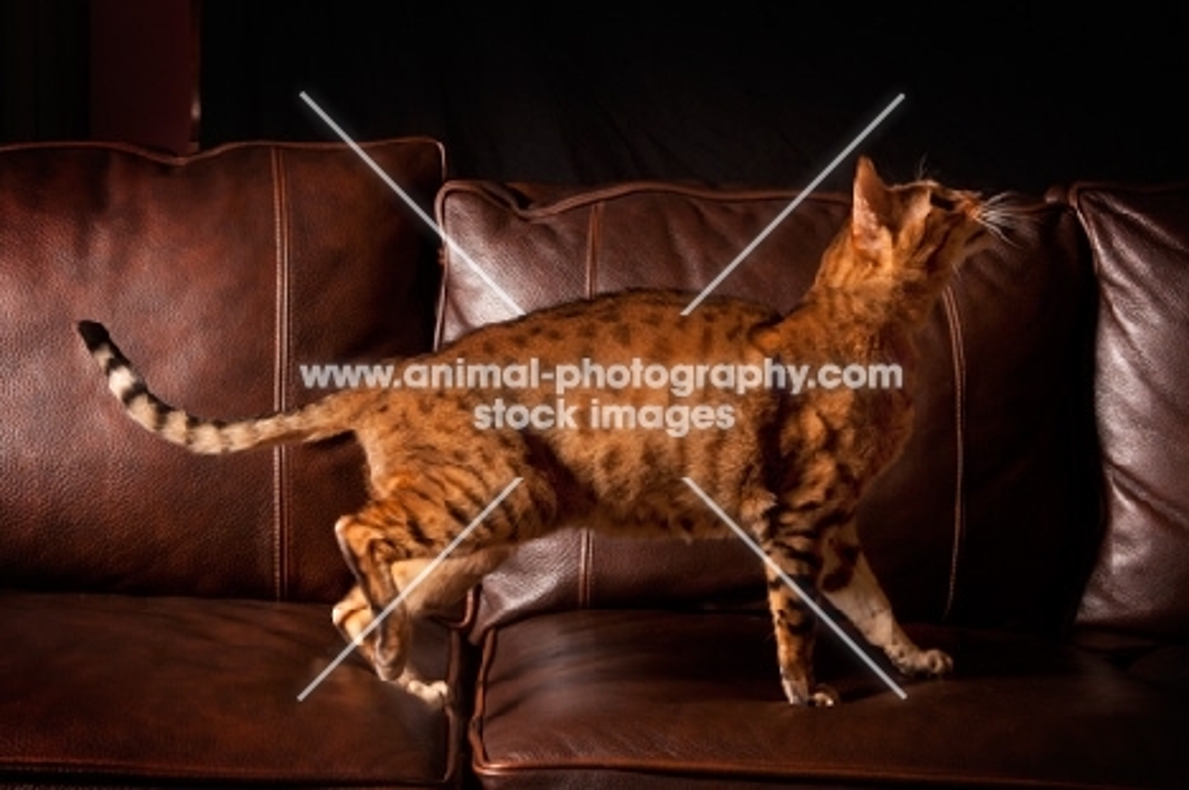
Tip to tip, the leather back cushion at pixel column 966, row 402 measures about 0.6 m.
Measured from the camera, the bengal cat is 1.8 m away.
The range from the camera to the leather back cushion at pixel column 966, row 402 is 2.0 m.
The distance of the bengal cat at pixel column 644, row 435 from the leather back cushion at pixel column 966, row 402 is about 0.3 m.
